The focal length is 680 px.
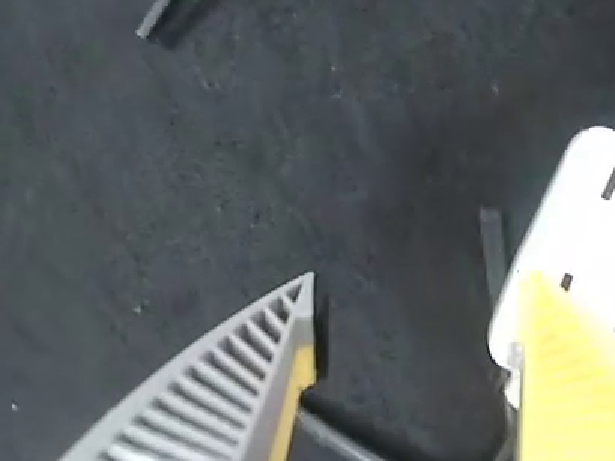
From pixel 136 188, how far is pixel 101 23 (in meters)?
0.039

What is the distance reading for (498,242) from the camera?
137 millimetres

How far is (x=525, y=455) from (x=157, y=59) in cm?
11.5

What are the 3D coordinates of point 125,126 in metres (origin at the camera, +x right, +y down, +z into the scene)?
(-0.042, -0.024, 0.159)

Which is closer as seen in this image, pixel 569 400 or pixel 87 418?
pixel 569 400

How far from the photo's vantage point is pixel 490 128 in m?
0.136

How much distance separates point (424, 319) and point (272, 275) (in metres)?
0.035

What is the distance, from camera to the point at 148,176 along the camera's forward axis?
0.159 meters

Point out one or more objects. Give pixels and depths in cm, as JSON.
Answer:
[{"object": "black bench", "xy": [119, 137], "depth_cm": 16.0}]

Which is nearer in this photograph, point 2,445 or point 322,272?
point 322,272

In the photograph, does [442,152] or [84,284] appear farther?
[84,284]

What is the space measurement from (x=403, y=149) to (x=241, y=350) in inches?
2.29

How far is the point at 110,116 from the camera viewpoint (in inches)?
6.31

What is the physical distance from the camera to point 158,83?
0.512ft

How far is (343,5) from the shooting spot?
0.468 ft

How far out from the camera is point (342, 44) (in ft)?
0.471

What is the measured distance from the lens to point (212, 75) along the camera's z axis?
152mm

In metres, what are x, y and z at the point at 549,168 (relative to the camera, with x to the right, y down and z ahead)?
(0.048, -0.012, 0.134)
